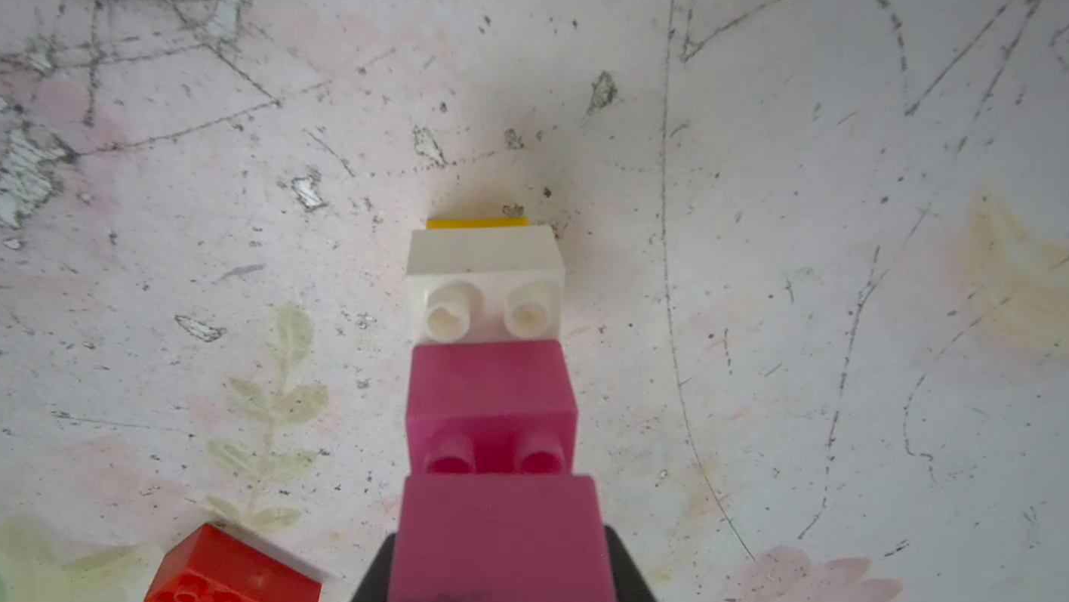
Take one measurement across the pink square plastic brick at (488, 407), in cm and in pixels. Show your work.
Actual size ≈ 3.1 cm
Endpoints: (407, 407), (576, 407)
Size in the image = 576 - 407 = 169 px
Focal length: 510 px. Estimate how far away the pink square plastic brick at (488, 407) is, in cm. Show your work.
Depth = focal length · actual size / size in the image = 510 · 3.1 / 169 = 9.4 cm
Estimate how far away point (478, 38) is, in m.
0.133
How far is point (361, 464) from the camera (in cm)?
20.6
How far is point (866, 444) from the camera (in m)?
0.218
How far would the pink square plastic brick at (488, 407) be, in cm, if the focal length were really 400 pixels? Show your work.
Depth = focal length · actual size / size in the image = 400 · 3.1 / 169 = 7.3 cm
